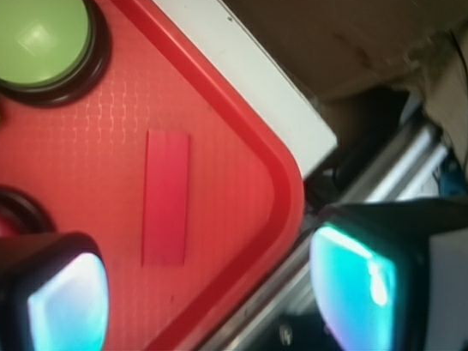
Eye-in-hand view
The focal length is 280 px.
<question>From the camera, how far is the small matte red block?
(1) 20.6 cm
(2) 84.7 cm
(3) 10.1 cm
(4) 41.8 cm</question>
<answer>(1)</answer>
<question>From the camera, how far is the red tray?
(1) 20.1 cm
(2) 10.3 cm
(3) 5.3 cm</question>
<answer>(1)</answer>
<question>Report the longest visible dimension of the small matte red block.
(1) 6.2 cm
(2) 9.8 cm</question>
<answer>(2)</answer>
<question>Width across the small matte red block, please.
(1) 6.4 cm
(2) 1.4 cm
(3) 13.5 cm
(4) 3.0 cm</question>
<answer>(4)</answer>
